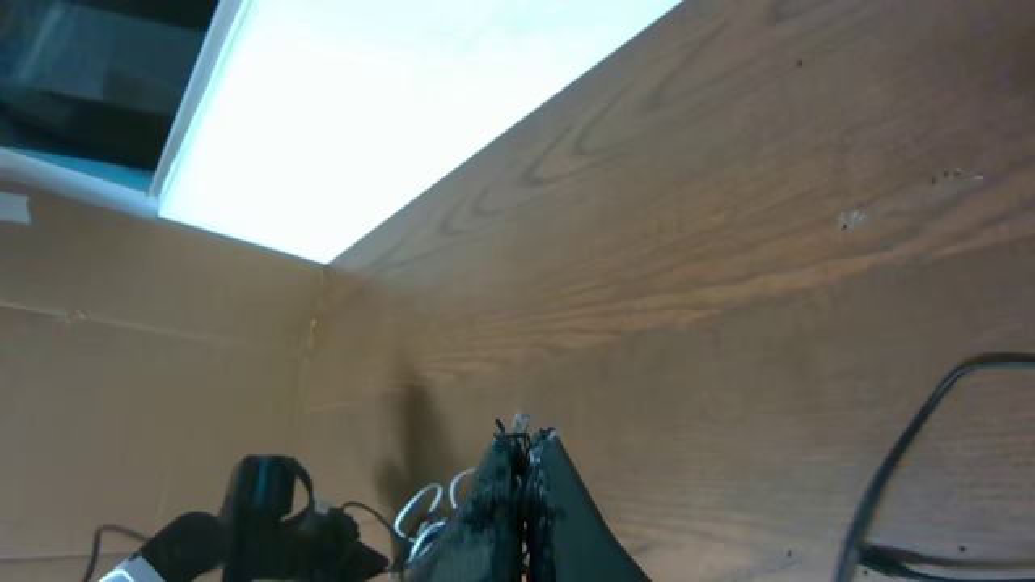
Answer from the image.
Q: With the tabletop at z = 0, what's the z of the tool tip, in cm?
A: 32.9 cm
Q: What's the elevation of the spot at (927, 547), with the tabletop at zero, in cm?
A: 0.0 cm
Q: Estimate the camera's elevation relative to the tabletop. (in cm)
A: 39.5 cm
